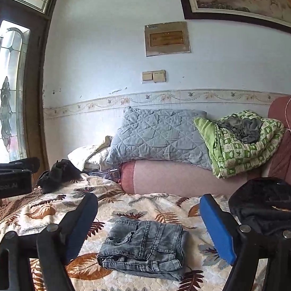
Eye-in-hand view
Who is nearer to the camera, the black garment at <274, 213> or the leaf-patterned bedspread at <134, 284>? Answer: The leaf-patterned bedspread
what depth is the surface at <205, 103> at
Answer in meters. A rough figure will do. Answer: 1.02 m
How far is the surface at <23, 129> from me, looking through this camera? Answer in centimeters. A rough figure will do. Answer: 109 cm
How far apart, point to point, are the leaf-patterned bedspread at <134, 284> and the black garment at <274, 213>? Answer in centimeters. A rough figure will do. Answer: 52 cm
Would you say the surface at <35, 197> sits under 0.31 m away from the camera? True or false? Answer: False
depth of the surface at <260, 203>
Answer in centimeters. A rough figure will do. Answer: 49 cm
